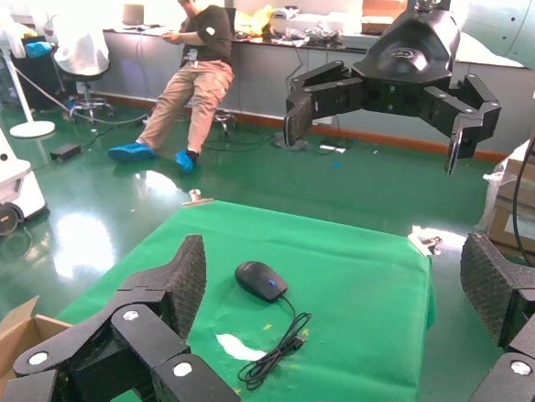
Input: Give your best guess for how wide the mouse @ (260, 281) is. (in centimetres)
Output: 5.6
Input: Camera-to-mouse @ (260, 281) range in centimetres?
Output: 71.6
